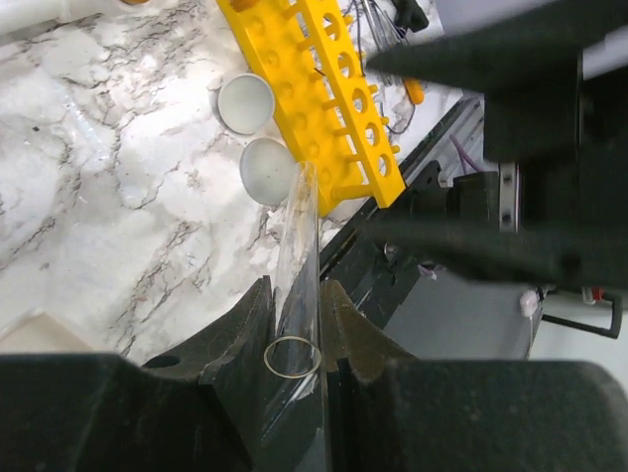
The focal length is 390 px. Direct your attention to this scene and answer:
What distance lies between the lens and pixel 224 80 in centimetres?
35.3

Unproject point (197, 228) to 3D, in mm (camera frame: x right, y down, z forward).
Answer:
(-99, -7, 331)

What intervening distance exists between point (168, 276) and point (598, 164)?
0.29m

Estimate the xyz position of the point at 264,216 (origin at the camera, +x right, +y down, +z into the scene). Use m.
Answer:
(-0.048, -0.019, 0.380)

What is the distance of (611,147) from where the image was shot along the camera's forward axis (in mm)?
158

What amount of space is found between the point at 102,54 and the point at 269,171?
0.530 feet

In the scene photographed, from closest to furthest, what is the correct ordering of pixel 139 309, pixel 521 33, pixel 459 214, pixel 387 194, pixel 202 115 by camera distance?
pixel 521 33 → pixel 139 309 → pixel 202 115 → pixel 387 194 → pixel 459 214

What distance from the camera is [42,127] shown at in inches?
10.04

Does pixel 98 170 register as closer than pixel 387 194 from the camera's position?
Yes

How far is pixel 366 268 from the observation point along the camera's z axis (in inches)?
19.21

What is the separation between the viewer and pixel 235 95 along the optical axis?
0.35 meters

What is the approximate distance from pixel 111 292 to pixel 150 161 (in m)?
0.10

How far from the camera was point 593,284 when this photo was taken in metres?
0.14

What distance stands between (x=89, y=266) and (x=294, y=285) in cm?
19.8

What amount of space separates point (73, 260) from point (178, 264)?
0.07m

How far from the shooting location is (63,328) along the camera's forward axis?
142mm

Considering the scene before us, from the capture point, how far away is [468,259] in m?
0.18

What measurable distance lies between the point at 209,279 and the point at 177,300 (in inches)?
1.31

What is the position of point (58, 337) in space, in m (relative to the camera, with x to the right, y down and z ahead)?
(-0.093, 0.037, 0.140)

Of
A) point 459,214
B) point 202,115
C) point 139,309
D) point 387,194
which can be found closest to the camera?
point 139,309

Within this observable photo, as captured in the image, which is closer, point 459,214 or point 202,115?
point 202,115

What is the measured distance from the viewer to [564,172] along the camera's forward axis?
0.18 meters
